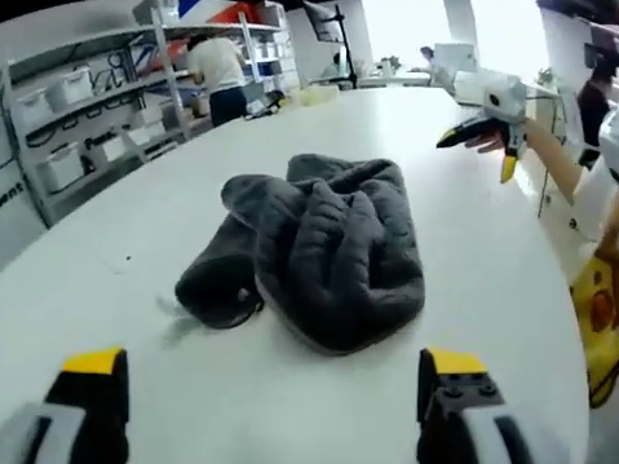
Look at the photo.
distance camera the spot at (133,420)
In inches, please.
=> 6.0 in
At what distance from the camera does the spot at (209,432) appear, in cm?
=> 15.4 cm
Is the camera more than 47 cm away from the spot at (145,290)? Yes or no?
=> no
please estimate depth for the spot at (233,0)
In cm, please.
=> 242.7 cm
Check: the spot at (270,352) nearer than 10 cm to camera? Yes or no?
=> no
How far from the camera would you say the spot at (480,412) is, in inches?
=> 2.1 in
